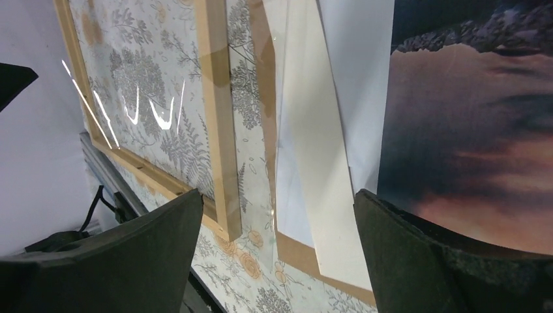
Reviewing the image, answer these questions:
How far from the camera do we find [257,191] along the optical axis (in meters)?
0.230

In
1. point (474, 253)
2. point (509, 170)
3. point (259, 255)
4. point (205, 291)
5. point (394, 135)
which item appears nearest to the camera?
point (474, 253)

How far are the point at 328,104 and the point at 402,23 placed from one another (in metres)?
0.053

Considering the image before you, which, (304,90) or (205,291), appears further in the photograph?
(205,291)

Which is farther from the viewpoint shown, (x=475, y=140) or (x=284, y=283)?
(x=284, y=283)

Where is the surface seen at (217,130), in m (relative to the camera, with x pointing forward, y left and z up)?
(0.216, 0.047, 0.023)

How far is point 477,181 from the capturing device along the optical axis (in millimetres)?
117

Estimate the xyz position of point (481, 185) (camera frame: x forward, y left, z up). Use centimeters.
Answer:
(11.6, -8.4, -1.1)

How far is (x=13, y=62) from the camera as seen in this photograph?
1.609ft

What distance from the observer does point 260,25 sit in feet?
0.577

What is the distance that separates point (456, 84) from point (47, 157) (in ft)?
2.514

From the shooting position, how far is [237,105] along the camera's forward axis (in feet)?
0.710

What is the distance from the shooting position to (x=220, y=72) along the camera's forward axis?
0.668ft

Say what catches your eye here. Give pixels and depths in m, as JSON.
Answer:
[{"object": "cream mat", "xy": [319, 163], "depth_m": 0.173}, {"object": "brown backing board", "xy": [293, 251], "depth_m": 0.217}]

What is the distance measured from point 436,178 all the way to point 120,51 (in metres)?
0.371

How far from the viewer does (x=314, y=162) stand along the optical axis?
17.5cm

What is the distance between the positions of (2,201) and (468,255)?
0.823m

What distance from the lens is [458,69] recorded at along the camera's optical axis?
4.36 inches
